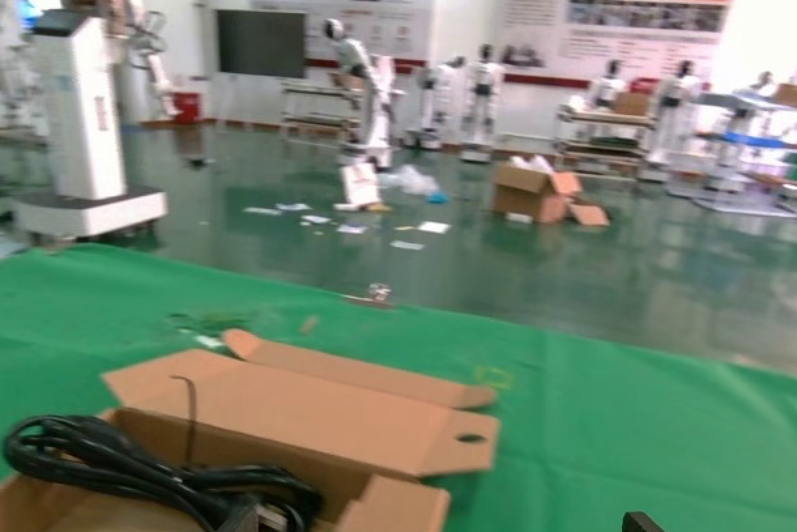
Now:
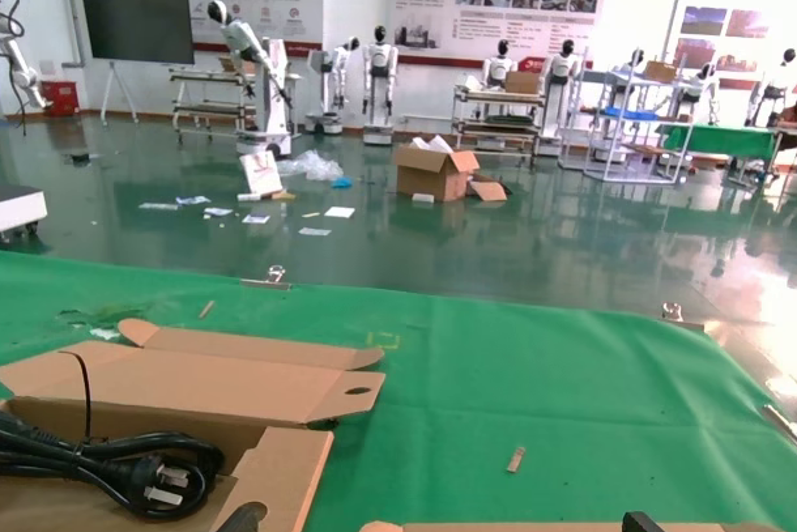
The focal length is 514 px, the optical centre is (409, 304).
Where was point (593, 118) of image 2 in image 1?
[707, 143]
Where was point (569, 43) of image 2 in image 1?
[686, 64]
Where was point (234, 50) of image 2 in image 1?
[344, 66]
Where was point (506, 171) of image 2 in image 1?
[606, 195]
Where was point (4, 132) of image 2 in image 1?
[137, 137]
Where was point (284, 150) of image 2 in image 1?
[382, 163]
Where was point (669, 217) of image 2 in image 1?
[790, 255]
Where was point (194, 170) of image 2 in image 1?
[296, 178]
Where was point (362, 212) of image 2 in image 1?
[455, 228]
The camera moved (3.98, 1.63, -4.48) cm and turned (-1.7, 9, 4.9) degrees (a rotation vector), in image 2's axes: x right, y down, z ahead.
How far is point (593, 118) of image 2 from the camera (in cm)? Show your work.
Match in image 1: (707, 143)
Lens distortion: small
Corrected for the turn = (707, 143) rotated by (1.7, -9, -4.9) degrees = (596, 118)
Parallax in x = 596 - 593 = 3 px, too small to triangulate
Depth ≈ 520.6 cm
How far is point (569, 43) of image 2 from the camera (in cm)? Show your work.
Match in image 1: (686, 64)
Lens distortion: small
Corrected for the turn = (686, 64) rotated by (1.7, -9, -4.9) degrees = (572, 43)
Parallax in x = 572 - 569 = 3 px, too small to triangulate
Depth ≈ 509.3 cm
